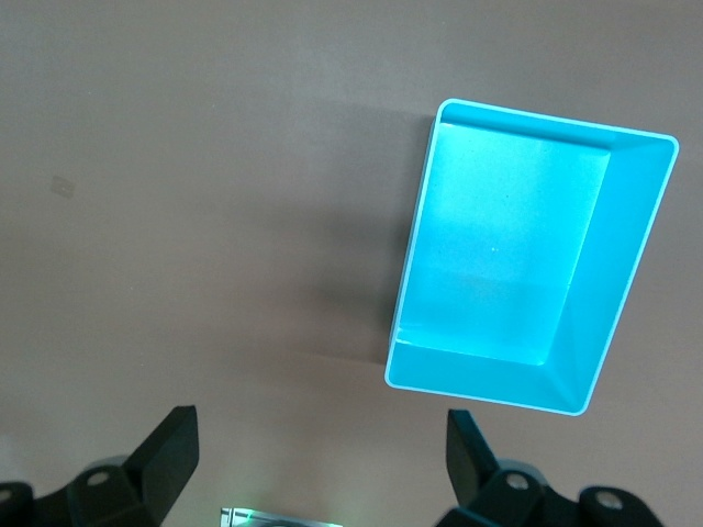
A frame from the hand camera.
Input: Estimate the true distance between the spot at [519, 486] and the spot at [589, 75]. I need it in centimetres.
Output: 52.8
Input: Check whether the distance from the camera to the spot at [589, 75] exceeds 84 cm.
Output: no
Input: Roughly how much farther back than the spot at [519, 486] is the spot at [332, 102]? I need it in centimetres.
Output: 40.5
Input: Tell me if the spot at [4, 362] is nearer to the camera than 100 cm.
Output: yes
Input: What's the range from the camera to the spot at [438, 300]? I need it in centimetres.
Output: 56.9
Input: Depth order question: does the spot at [335, 509] come after the spot at [215, 295] going away from the camera?
Output: yes
Input: Length of the straight line joining the spot at [215, 295] and the spot at [335, 509]? I need it in centimetres.
Output: 39.1
